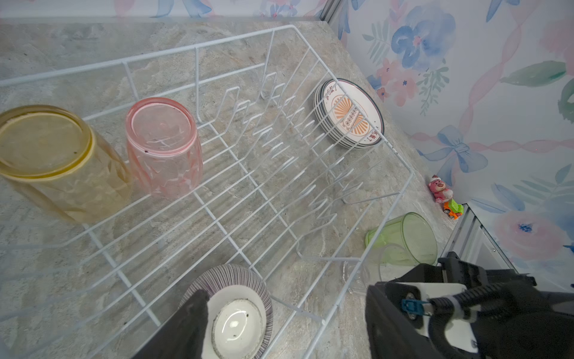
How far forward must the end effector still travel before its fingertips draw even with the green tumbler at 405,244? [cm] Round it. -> 18 centimetres
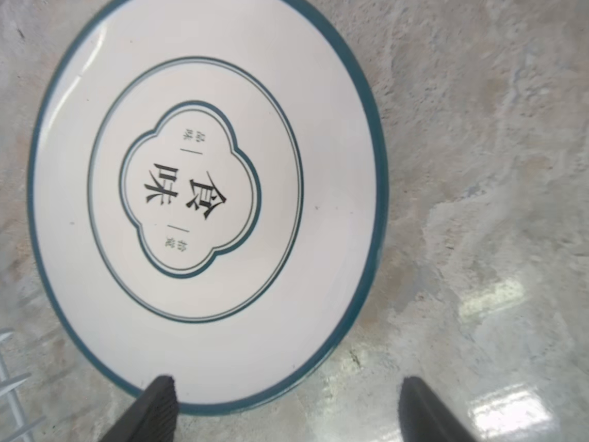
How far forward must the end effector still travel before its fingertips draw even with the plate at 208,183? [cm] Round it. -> 9 centimetres
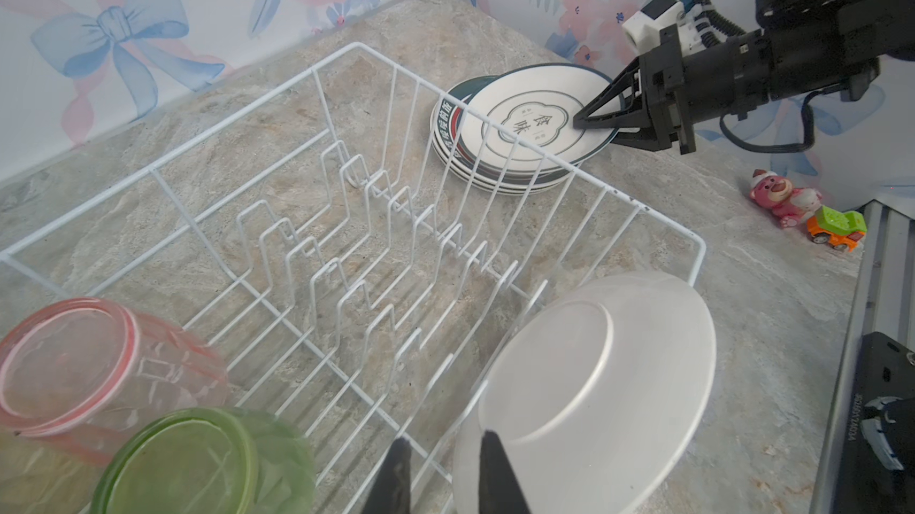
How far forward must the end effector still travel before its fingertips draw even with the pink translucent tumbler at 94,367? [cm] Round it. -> 8 centimetres
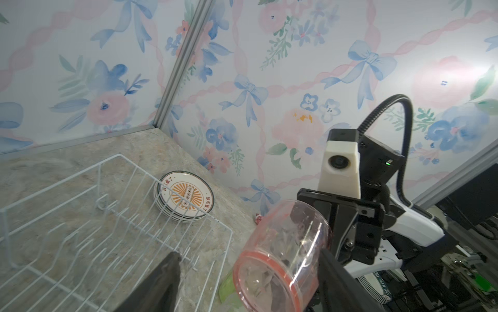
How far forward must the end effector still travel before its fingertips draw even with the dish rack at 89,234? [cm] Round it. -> 21 centimetres
